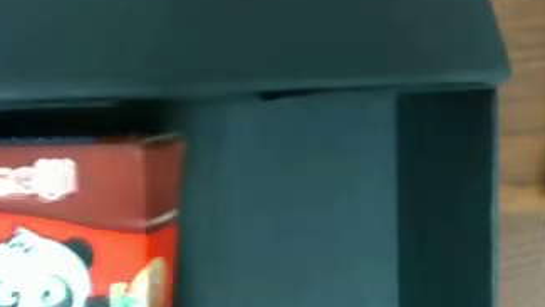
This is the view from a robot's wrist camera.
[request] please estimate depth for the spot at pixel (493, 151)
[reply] ~17.3 cm.
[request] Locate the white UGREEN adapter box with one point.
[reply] White UGREEN adapter box not found.
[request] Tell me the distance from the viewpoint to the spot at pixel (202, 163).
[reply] ~23.4 cm.
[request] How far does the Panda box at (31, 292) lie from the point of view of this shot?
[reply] ~14.2 cm.
